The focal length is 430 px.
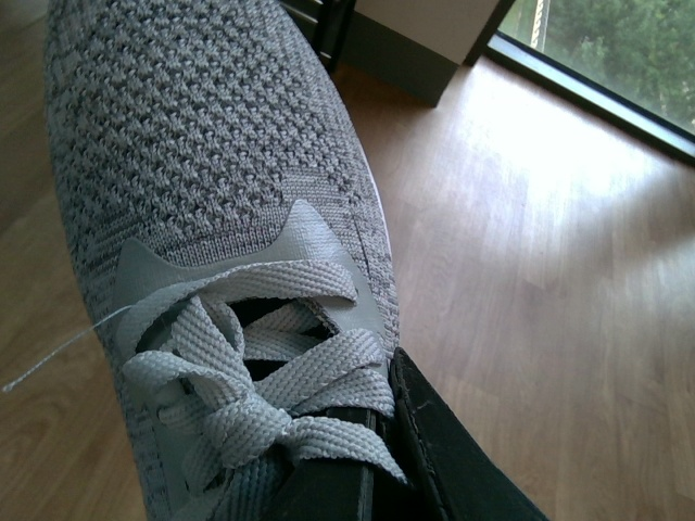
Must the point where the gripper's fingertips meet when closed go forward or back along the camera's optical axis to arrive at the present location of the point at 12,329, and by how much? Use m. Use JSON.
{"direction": "forward", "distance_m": 0.410}

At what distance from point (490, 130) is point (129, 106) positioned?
1040 millimetres

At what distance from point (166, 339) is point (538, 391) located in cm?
73.5

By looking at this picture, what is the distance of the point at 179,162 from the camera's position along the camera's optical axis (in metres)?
0.093

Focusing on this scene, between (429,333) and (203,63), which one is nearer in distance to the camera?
(203,63)

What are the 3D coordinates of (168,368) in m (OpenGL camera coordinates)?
(-0.029, -0.017, -0.069)

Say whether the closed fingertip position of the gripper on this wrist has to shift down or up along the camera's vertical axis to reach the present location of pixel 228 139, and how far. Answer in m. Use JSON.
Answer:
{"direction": "up", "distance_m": 0.051}

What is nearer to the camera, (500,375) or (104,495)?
(104,495)

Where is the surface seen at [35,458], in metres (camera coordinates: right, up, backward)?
(-0.337, -0.208, -0.462)

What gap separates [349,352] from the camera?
7.4cm

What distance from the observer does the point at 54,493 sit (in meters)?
0.448

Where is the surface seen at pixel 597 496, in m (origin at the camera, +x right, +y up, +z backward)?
(0.375, -0.347, -0.642)

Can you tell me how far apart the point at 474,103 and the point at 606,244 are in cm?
45.1

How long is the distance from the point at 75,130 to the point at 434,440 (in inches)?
4.10

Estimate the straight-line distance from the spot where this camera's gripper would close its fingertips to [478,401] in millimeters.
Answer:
613

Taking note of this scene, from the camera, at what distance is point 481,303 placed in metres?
0.748

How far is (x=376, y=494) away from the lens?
63 mm

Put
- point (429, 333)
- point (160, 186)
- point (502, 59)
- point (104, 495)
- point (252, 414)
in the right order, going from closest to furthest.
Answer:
point (252, 414) → point (160, 186) → point (104, 495) → point (429, 333) → point (502, 59)

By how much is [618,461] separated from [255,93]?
0.818 meters

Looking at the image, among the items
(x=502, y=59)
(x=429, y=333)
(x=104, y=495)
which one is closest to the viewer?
(x=104, y=495)

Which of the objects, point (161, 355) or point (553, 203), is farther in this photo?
point (553, 203)

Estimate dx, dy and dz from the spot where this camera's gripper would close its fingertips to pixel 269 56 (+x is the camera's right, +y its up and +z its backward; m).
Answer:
(-0.027, 0.074, -0.006)

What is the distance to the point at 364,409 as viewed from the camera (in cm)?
7.0

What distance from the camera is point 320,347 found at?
7.4cm

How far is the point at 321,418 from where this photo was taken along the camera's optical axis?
0.065 meters

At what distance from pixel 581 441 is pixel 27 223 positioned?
87.7 cm

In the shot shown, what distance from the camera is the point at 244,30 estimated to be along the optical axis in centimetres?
10.7
